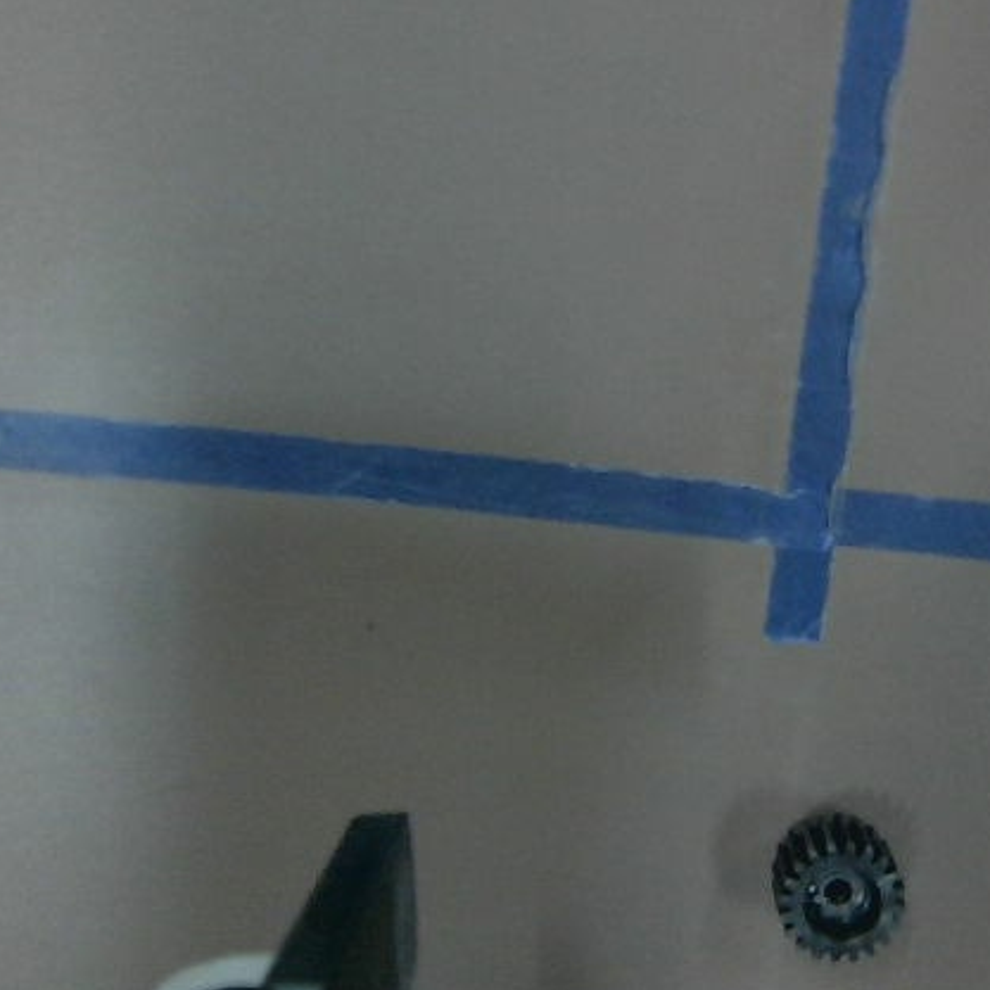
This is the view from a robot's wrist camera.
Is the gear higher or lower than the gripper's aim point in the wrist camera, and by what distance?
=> Shift 2.5 cm down to line up.
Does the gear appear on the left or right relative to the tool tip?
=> Right!
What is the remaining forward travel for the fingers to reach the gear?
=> 2.9 cm or so.
